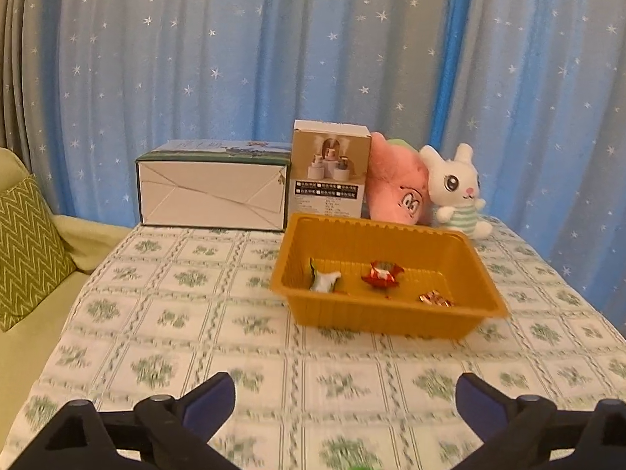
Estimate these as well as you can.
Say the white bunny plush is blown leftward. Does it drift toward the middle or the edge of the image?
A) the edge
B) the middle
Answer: B
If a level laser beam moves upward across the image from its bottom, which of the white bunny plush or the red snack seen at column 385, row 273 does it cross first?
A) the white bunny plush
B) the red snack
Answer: B
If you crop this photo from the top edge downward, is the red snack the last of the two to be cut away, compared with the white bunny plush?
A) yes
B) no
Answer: A
